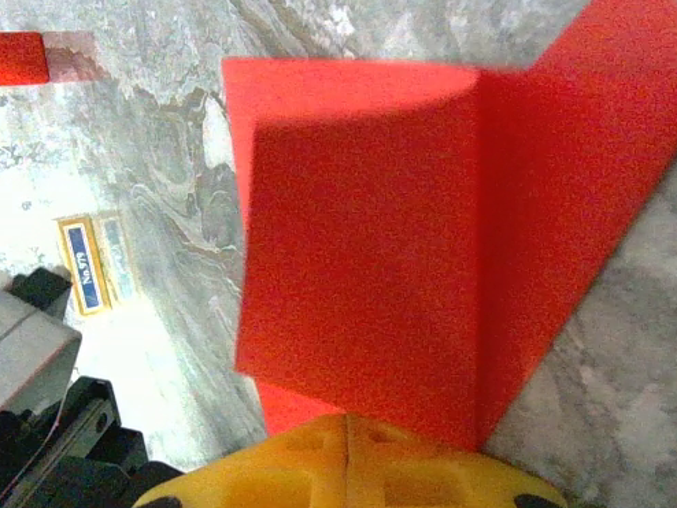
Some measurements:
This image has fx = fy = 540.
Input: Which is more close to camera, the small printed card near <87, 266> or the paper near <370, 236>?
Output: The paper.
Input: Who is nearer to the camera, point <213, 219> or point <410, 201>?
Output: Point <410, 201>.
Input: Check: point <473, 225> nearer than 30mm to camera?
Output: No.
Input: Does the gap between the lens and point <422, 375> exceed 180mm?
Output: No.
Input: Can you tell how far point <472, 473> is from the camera? Roughly is fine.
Output: 70mm.
Input: How far off is point <145, 104> from whoever took this picture? Roughly is fine.
Output: 169mm.
